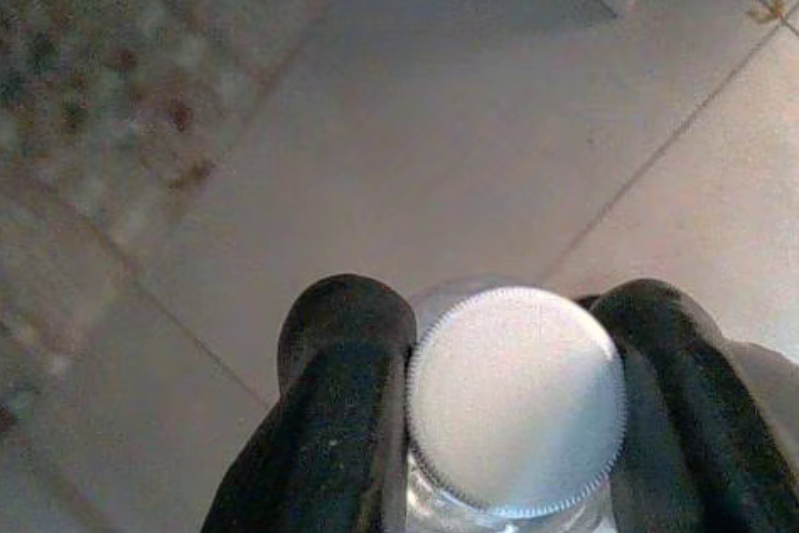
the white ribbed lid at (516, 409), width roughly 2.6 cm
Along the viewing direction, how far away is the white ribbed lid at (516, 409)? roughly 8.2 cm
